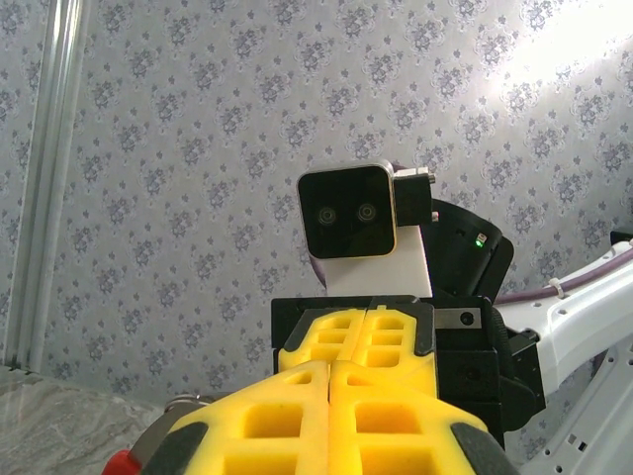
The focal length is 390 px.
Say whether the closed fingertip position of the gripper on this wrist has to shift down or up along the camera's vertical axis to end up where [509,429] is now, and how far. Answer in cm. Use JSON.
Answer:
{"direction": "down", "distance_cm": 9.0}

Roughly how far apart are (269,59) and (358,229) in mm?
575

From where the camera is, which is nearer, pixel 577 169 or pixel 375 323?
pixel 375 323

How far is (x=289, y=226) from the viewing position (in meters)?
0.677

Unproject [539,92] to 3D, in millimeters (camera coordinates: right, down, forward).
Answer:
(361, -241, 636)

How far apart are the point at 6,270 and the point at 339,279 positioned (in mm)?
720

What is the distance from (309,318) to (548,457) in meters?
0.350

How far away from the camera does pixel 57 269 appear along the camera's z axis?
706 mm

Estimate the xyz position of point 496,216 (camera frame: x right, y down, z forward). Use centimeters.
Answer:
(29.7, -3.7, 65.6)

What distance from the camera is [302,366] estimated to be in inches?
3.36

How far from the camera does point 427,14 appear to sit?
634 mm

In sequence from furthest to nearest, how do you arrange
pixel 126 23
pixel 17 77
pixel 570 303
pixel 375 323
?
pixel 126 23, pixel 17 77, pixel 570 303, pixel 375 323

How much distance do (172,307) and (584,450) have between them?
2.039 ft

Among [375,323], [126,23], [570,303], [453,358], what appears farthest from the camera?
[126,23]

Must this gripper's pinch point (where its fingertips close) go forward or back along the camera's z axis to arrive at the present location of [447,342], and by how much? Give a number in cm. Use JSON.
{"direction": "forward", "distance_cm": 8.3}

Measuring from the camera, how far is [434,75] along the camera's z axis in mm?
643

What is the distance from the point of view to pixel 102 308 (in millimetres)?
708

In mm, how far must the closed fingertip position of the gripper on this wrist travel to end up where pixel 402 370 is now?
30

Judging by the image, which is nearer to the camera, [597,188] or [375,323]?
[375,323]

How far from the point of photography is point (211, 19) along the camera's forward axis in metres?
0.655

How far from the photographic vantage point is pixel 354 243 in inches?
6.99

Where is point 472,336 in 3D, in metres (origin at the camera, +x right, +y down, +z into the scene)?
(0.068, 0.044, 0.173)

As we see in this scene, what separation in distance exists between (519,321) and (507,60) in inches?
20.24

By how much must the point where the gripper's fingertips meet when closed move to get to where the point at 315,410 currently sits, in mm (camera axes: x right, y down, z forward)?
(-2, -5, -25)

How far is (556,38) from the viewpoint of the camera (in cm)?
62.6

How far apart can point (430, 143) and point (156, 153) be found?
0.475 m

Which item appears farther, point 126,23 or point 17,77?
point 126,23
